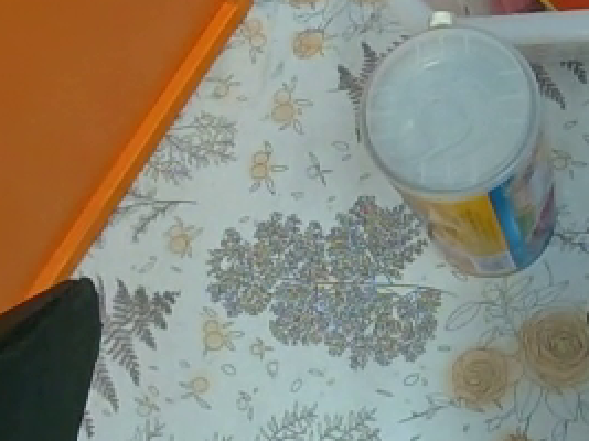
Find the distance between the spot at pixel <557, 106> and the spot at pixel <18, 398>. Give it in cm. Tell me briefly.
Looks like 37.4 cm.
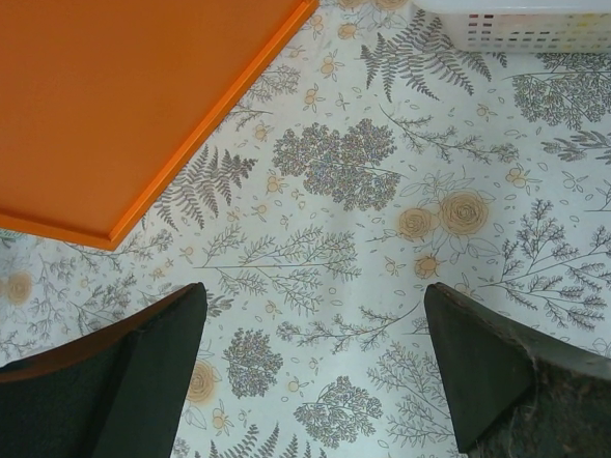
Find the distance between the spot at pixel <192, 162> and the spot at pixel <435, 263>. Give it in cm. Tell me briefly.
Looks like 27.0 cm.
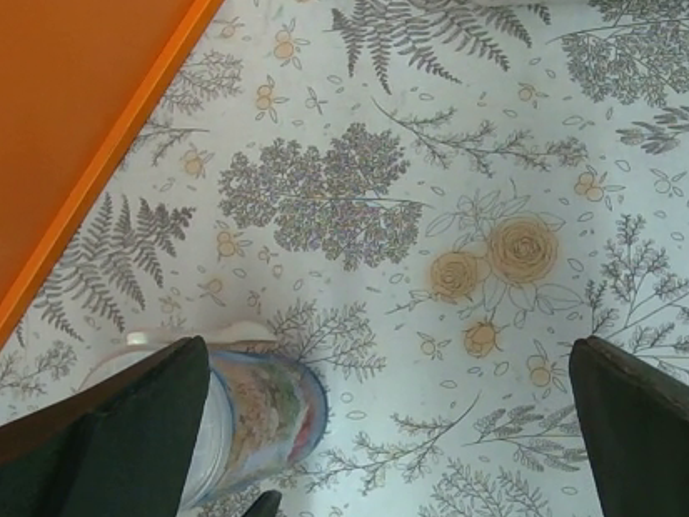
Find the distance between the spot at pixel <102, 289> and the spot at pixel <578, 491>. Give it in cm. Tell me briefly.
Looks like 31.0 cm.
